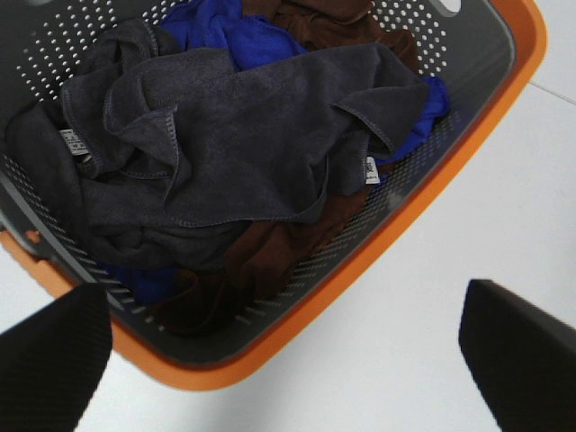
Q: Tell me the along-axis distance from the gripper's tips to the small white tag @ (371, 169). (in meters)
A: 0.284 m
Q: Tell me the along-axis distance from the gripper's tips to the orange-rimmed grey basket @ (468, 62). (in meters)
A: 0.310 m
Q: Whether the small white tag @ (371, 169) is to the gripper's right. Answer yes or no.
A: Yes
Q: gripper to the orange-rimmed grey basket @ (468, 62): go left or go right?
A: Right
